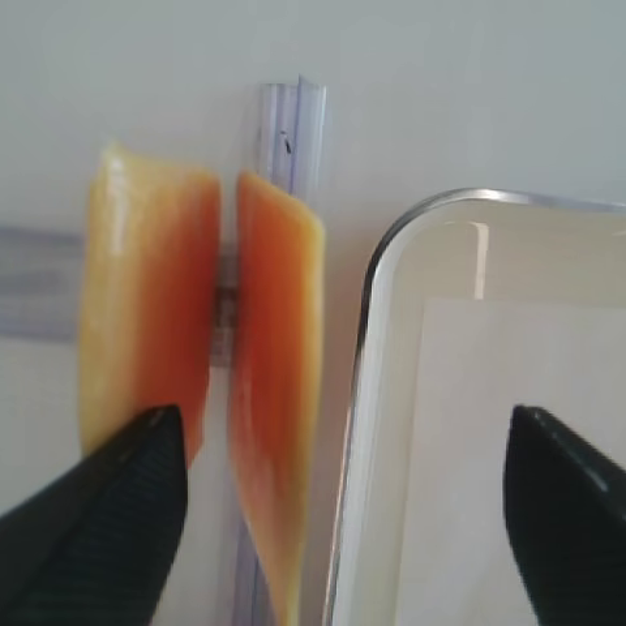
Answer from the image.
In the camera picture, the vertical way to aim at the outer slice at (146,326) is up.
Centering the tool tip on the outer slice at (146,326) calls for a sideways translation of 37 mm left.
